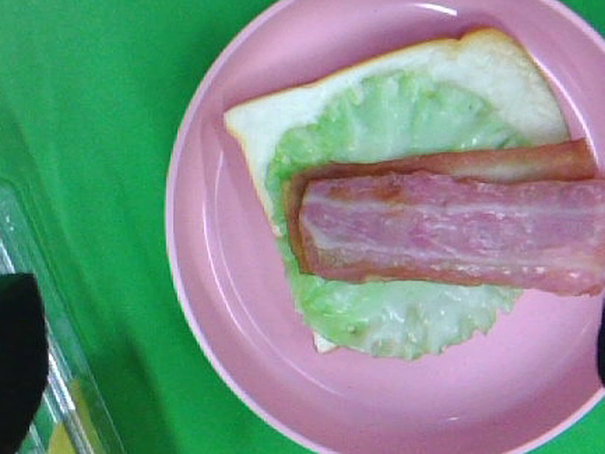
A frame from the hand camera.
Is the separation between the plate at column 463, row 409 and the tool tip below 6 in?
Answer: Nope
